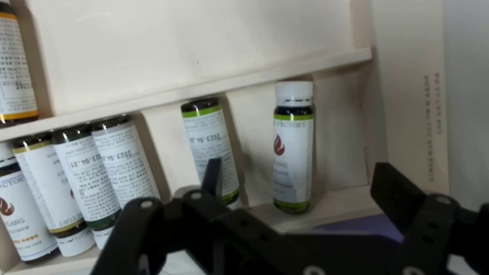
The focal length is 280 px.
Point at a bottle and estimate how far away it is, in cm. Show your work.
Pixel: (294, 113)
Endpoints: (292, 213), (294, 81)
Apparent span = √((294 − 292)² + (213 − 81)²) = 132 px
Physical span ≈ 8.2 cm
Depth = focal length × physical span / apparent span = 280 × 8.2 / 132 = 17.4 cm
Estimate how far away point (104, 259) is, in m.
0.081
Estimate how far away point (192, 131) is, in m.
0.165
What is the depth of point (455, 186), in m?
0.203
